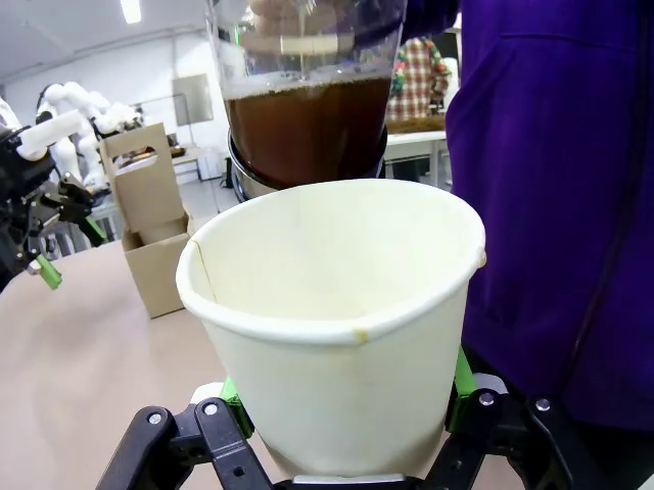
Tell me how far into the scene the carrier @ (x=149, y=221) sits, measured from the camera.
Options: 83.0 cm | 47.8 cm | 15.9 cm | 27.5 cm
47.8 cm

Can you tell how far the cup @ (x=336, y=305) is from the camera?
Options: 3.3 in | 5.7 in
5.7 in

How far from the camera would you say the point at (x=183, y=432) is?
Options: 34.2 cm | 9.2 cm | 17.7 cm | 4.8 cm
9.2 cm

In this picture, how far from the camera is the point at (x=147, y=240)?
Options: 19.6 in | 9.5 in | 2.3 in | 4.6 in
19.6 in

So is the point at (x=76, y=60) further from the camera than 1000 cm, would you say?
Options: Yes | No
No

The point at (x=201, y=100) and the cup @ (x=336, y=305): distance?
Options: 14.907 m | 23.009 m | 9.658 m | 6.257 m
6.257 m

